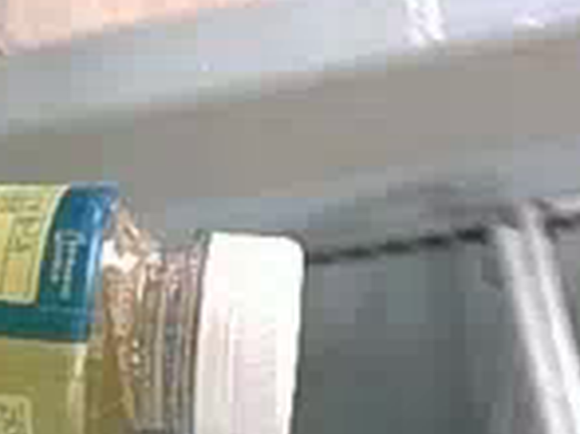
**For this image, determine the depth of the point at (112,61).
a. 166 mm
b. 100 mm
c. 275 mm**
c

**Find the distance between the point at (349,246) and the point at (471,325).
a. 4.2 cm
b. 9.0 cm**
b

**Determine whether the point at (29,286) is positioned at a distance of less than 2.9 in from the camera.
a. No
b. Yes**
a

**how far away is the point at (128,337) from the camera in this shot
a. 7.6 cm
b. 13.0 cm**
b

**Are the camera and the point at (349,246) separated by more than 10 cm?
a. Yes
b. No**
a

